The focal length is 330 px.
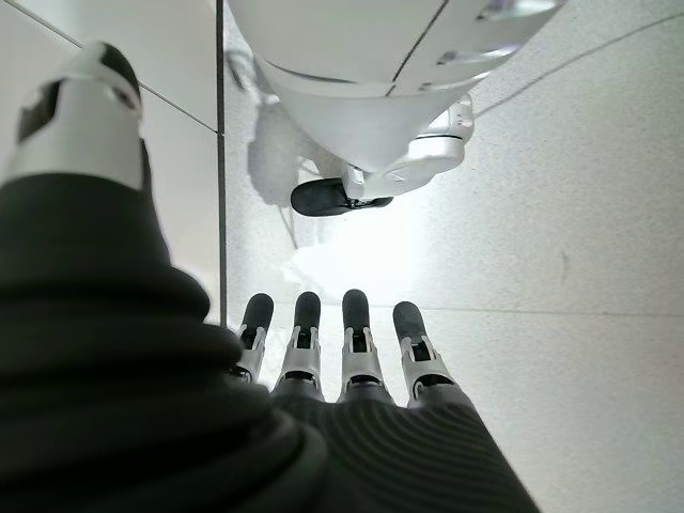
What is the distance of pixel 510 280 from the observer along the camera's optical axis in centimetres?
61.1

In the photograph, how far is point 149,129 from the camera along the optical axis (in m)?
0.34

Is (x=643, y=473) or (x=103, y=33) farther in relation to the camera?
(x=643, y=473)

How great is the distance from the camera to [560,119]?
0.58 meters

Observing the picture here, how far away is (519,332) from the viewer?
0.62 m

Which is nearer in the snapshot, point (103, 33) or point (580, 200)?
point (103, 33)

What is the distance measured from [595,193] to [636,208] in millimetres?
75

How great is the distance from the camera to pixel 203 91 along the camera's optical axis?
1.510ft

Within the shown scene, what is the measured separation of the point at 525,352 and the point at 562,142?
14.74 inches

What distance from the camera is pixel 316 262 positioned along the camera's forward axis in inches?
24.12

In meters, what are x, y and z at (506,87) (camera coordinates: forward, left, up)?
(0.578, -0.313, 0.250)

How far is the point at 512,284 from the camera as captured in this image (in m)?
0.61

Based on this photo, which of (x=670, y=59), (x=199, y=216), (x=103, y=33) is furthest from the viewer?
(x=670, y=59)

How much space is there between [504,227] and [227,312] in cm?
52.2

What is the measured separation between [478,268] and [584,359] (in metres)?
0.25

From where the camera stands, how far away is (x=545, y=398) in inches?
24.93

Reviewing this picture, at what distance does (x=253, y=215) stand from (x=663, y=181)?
709 millimetres

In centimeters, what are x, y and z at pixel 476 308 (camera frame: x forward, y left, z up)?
(61.7, -28.4, -13.1)

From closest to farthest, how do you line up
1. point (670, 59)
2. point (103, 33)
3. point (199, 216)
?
1. point (103, 33)
2. point (199, 216)
3. point (670, 59)

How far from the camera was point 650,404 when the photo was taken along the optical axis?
63.1cm

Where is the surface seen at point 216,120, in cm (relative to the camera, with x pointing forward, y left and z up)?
(50.2, 15.2, 17.2)

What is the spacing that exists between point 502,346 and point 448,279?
0.525ft
